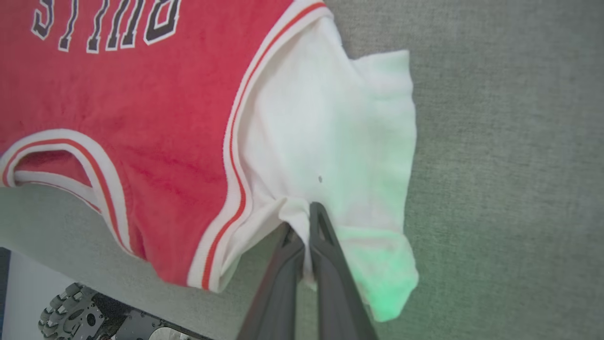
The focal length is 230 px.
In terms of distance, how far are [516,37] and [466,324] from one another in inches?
5.62

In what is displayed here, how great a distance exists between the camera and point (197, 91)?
147 mm

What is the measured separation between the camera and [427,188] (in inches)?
4.68

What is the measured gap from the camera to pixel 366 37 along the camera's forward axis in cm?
12.2

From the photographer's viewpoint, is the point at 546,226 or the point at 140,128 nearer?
the point at 546,226

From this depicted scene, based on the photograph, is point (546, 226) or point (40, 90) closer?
point (546, 226)

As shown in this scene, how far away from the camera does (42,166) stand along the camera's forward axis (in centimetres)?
17.8

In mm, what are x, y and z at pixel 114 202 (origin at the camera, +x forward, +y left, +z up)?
(147, 118, -21)

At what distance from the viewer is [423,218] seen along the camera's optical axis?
120 millimetres

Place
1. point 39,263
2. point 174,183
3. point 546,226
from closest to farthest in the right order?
1. point 546,226
2. point 174,183
3. point 39,263

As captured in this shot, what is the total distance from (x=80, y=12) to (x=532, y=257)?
1.082ft

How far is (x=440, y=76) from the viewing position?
117 mm

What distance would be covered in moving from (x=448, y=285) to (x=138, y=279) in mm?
209

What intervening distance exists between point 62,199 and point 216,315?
174mm

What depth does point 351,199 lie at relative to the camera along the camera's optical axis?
0.10 m

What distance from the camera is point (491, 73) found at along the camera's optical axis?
11.1 cm

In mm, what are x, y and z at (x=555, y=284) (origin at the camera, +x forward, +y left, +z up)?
(104, -121, -55)

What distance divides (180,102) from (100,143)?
6.8 centimetres

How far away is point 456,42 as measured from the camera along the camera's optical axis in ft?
0.37

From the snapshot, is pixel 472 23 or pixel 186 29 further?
pixel 186 29

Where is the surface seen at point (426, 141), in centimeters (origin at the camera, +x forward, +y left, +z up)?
(11.8, -6.4, 1.4)

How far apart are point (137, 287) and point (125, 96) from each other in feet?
0.47

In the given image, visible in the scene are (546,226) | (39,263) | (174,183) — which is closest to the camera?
(546,226)
